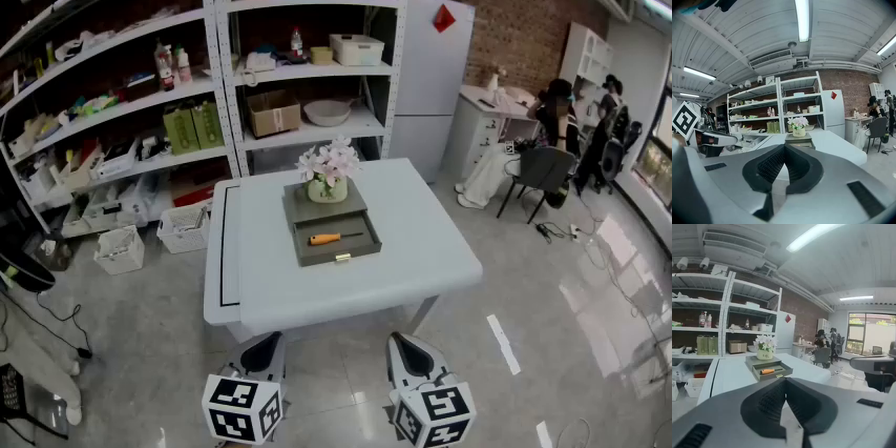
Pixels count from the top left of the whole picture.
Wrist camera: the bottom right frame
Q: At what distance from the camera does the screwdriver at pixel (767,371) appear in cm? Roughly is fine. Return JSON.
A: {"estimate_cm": 46}
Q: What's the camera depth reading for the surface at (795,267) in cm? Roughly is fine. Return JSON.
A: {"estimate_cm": 186}
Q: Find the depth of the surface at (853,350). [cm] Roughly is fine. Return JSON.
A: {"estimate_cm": 347}
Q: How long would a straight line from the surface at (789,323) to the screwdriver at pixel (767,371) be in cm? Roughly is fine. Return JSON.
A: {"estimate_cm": 154}
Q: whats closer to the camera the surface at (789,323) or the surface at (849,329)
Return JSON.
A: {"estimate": "surface at (789,323)"}
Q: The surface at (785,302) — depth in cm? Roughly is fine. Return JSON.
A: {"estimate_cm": 251}
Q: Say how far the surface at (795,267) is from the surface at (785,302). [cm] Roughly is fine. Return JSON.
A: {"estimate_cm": 112}
